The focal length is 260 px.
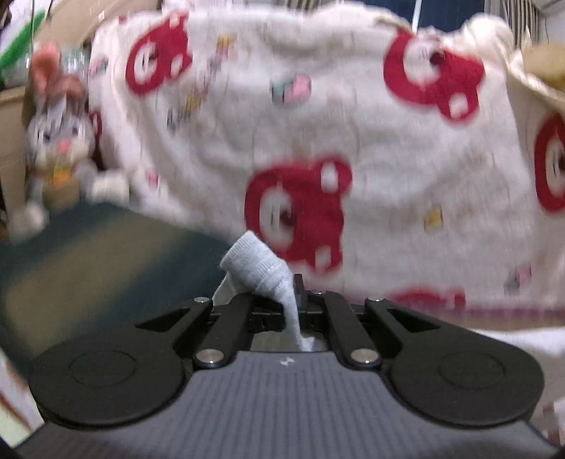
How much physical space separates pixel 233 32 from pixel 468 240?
2.163 ft

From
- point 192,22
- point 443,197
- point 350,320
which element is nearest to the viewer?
point 350,320

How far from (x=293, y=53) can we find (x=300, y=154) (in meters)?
0.21

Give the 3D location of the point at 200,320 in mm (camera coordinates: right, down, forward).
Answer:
(-28, 32, 80)

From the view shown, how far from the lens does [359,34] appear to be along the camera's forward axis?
0.40m

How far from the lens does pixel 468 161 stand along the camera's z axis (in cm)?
38.1

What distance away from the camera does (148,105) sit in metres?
0.55

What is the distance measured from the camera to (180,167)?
579 mm

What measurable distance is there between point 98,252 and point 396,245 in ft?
1.58

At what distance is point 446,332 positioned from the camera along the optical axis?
63 millimetres

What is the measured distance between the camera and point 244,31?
45.9 centimetres

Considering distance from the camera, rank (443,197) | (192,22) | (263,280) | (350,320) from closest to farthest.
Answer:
(350,320)
(263,280)
(443,197)
(192,22)

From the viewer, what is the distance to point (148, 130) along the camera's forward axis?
0.57 m

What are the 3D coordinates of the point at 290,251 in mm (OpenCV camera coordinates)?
(14, 61, 557)

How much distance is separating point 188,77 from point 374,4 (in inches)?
51.21

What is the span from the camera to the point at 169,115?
0.55 meters

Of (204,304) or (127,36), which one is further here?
(127,36)

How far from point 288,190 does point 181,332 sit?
0.45 meters

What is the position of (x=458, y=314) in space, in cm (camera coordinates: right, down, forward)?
(39.5, 20.8, 47.3)

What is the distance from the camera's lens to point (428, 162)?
406 mm

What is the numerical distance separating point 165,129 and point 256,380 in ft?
2.08

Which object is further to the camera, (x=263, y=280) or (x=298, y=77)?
(x=298, y=77)
